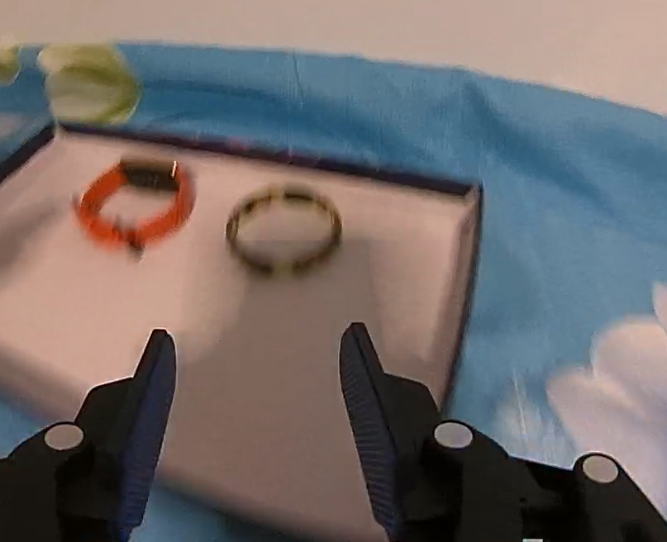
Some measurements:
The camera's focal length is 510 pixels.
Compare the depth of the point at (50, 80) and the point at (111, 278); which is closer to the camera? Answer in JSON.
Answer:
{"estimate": "point at (111, 278)"}
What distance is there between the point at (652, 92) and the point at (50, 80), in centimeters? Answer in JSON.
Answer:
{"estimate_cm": 50.5}
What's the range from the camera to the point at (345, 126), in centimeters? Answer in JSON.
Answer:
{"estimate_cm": 33.8}
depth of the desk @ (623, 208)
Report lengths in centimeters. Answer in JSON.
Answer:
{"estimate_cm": 30.0}
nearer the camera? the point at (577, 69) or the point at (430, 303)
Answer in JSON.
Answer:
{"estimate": "point at (430, 303)"}
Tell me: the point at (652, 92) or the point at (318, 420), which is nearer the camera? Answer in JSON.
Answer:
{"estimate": "point at (318, 420)"}
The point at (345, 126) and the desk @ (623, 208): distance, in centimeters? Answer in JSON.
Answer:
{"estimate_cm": 20.2}
